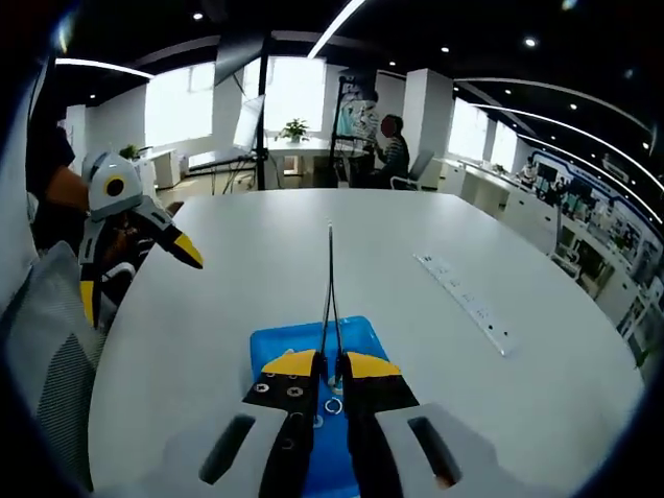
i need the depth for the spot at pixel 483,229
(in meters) 0.630 meters
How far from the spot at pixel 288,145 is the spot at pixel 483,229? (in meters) 2.254 meters
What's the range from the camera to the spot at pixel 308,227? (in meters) 0.508 meters
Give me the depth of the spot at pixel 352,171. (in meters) 2.269 meters
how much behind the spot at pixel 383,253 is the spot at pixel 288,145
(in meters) 1.865 meters
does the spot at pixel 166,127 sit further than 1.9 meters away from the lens yes
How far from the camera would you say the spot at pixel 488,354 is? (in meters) 0.227 meters
